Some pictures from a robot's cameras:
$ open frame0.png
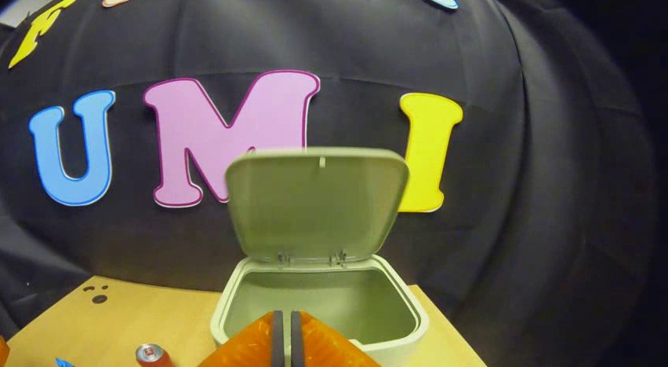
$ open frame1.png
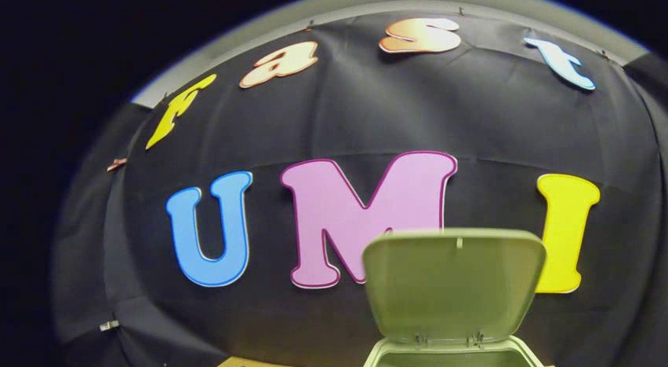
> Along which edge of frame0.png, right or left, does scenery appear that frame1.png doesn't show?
right
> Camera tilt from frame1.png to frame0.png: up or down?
down
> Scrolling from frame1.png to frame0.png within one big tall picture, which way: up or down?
down
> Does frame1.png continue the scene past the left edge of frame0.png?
yes
